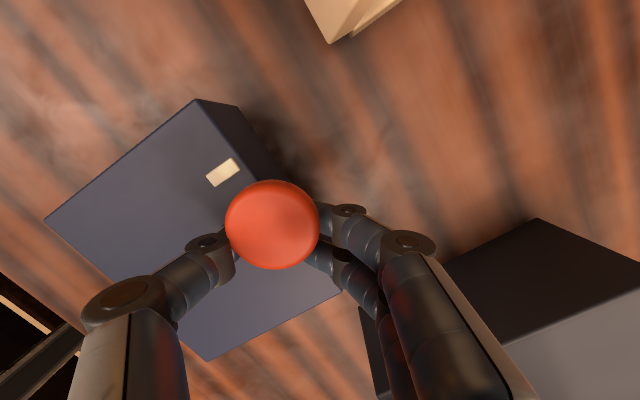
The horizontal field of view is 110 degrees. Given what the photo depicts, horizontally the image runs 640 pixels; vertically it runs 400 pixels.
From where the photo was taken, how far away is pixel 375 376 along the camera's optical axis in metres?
0.163

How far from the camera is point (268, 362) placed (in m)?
0.253

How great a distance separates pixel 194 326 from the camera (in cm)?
15.7

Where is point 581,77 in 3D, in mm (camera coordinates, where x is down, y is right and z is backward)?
(-87, 186, -162)

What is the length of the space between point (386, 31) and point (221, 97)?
123 mm

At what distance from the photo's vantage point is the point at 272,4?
147mm

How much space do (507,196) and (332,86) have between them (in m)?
0.171

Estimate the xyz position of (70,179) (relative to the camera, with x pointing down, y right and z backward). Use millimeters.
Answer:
(-17, -202, -183)

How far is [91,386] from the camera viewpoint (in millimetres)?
47

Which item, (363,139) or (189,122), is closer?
(189,122)

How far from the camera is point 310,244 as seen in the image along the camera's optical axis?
105 mm

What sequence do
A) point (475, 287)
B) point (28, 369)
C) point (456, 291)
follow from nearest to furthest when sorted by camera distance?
point (456, 291)
point (475, 287)
point (28, 369)

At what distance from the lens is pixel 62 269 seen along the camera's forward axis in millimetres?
211

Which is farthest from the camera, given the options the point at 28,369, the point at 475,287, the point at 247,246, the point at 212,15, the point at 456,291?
the point at 28,369

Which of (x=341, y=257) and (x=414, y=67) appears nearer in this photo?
(x=341, y=257)

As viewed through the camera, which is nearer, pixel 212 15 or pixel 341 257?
pixel 341 257

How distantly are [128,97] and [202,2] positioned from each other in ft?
0.276

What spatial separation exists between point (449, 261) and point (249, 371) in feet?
0.812

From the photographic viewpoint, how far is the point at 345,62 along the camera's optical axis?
158mm

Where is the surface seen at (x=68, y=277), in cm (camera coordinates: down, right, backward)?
(7.3, -23.8, -21.4)

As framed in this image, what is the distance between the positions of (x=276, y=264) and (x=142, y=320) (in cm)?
5.4

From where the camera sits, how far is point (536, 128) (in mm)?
173

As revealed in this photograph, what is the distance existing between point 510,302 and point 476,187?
87mm
